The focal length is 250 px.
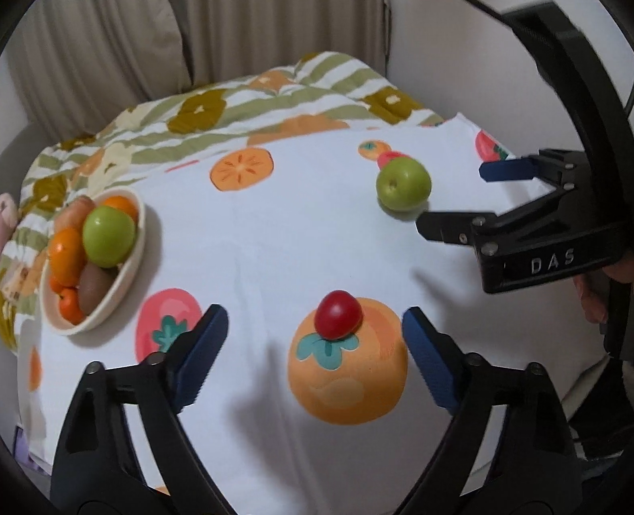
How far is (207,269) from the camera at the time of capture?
0.21m

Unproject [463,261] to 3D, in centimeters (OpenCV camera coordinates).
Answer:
(13.7, 0.6, 20.3)

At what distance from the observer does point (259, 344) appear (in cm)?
17.4

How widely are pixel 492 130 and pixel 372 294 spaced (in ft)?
2.74

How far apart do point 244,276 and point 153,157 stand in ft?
2.27

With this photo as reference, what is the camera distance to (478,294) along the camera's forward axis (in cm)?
18.5

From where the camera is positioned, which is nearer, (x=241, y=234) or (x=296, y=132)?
(x=241, y=234)

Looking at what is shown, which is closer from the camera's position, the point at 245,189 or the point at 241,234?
the point at 241,234

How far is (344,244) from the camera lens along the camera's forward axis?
0.22 metres

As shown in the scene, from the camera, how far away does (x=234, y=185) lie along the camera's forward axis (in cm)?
26.4

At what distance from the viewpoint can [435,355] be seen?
77mm

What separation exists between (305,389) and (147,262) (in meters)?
0.20

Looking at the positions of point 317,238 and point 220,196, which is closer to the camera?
point 317,238

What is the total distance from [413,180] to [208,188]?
224mm

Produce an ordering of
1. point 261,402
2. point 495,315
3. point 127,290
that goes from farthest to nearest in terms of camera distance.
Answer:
1. point 127,290
2. point 495,315
3. point 261,402

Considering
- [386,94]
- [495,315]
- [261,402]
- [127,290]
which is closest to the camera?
[261,402]

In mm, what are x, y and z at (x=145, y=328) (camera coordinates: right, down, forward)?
(-154, 67, 178)

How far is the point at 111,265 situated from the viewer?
164 millimetres

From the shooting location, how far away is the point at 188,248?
0.726 feet

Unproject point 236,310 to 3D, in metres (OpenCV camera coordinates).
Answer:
(-0.064, 0.043, 0.188)

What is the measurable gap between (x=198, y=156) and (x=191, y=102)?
0.37 m

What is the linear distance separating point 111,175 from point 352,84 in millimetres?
946

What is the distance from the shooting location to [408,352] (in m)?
0.17
